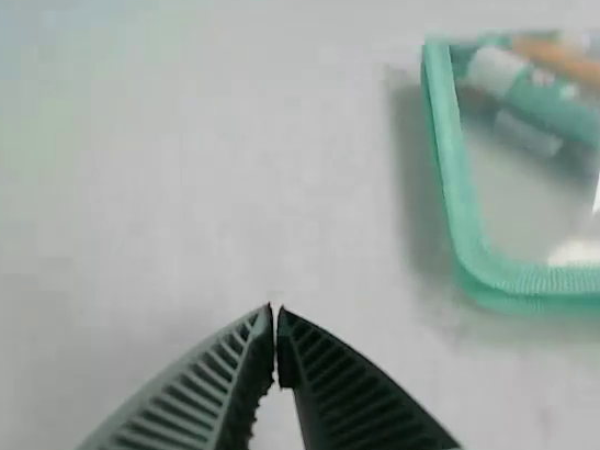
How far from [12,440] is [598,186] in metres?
0.258

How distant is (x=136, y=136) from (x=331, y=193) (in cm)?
10.8

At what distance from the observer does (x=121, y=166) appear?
9.80 inches

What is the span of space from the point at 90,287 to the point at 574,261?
0.203 meters

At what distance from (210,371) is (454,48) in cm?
20.0

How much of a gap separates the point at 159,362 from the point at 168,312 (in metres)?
0.021

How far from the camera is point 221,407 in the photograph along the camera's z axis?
0.094 m

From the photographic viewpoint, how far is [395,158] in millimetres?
226

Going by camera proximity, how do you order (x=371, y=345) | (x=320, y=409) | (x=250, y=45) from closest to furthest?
(x=320, y=409), (x=371, y=345), (x=250, y=45)

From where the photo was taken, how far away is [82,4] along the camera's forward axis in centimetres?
30.3

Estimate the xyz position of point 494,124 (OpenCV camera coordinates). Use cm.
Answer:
(8.8, -4.6, 22.6)

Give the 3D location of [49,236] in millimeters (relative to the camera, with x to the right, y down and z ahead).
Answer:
(-119, 5, 237)

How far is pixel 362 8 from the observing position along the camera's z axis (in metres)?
0.268

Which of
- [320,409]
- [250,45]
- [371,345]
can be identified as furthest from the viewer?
[250,45]

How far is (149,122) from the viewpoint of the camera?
25.8 centimetres

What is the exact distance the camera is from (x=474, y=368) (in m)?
0.185

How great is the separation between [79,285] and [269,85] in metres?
0.133

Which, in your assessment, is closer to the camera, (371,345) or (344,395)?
(344,395)

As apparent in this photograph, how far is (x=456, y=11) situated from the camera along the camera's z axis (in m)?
0.257

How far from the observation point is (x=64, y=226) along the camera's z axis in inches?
9.39

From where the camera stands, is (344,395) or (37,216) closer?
(344,395)

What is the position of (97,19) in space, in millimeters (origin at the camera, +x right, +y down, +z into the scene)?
(-120, -122, 296)
